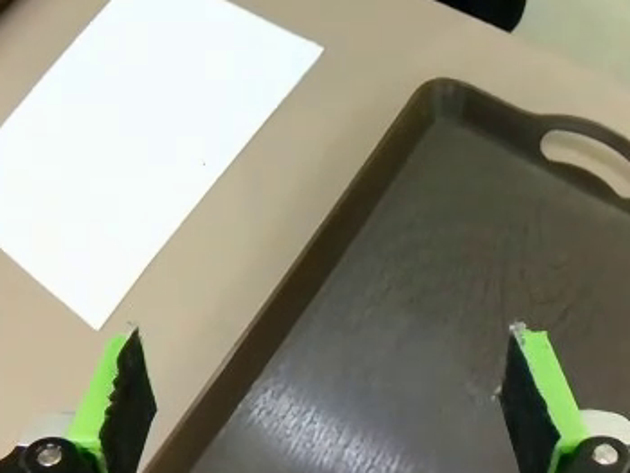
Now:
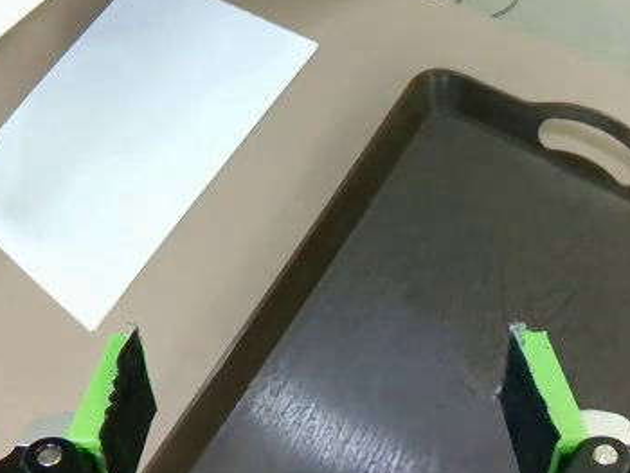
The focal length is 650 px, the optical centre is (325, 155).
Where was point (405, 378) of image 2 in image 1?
[406, 384]
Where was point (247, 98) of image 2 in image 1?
[252, 101]
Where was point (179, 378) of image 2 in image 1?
[179, 380]
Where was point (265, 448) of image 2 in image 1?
[265, 451]
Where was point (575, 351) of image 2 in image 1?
[572, 360]
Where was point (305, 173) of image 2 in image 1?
[308, 178]
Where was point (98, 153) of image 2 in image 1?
[101, 153]
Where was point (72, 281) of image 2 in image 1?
[74, 280]
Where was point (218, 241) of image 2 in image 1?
[221, 244]
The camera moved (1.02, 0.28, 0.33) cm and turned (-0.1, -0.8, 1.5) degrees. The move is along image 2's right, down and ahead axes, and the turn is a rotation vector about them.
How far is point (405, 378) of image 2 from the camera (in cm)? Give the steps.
In image 1: (406, 384)
Lens distortion: too large to triangulate
Depth ≈ 40.3 cm
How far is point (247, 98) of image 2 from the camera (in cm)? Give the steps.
In image 1: (252, 101)
Lens distortion: small
Without the rotation = (252, 101) rotated by (0.1, 0.8, -1.5) degrees = (260, 102)
Shift in x = 260 − 247 = 13 px
Pixels from centre = 260 − 325 = -65 px
Depth = (focal length × move right − pixels from centre × move ahead) / shift = (650 × 1.02 − (-65) × 0.33) / 13 = (663 − (-21.45)) / 13 = 684.45 / 13 = 52.7 cm
